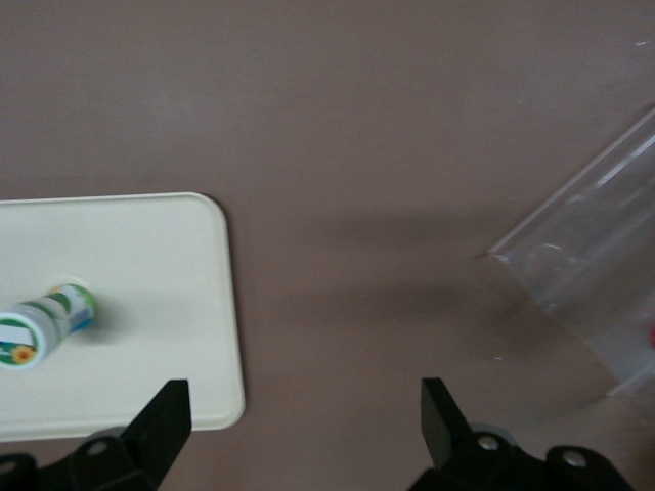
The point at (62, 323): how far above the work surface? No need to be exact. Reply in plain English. Relative to the work surface, the height of the point at (62, 323) is 0.05 m.
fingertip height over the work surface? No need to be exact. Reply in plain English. To bring its tips level with the work surface, the hand must descend 0.26 m.
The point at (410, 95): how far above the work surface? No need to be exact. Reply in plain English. The point at (410, 95) is 0.00 m above the work surface.
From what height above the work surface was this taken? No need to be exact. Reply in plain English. The lens's height over the work surface is 0.40 m.
